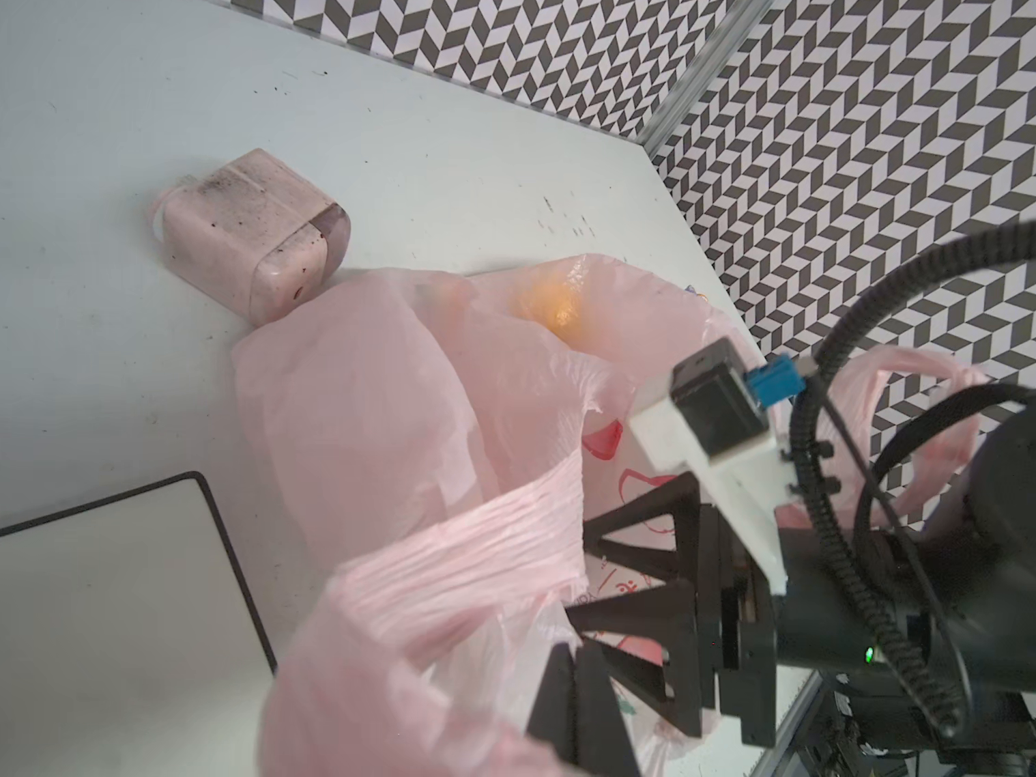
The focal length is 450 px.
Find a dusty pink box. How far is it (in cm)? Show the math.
Position in the image: (256, 232)
Edges: (206, 293), (293, 170)
Span in the image = √((293 − 206)² + (293 − 170)²) = 151 px
Actual span ≈ 8.7 cm
Distance = focal length × actual span / span in the image = 450 × 8.7 / 151 = 25.9 cm
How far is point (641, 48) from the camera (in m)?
0.655
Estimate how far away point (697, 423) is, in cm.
17.9
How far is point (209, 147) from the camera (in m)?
0.319
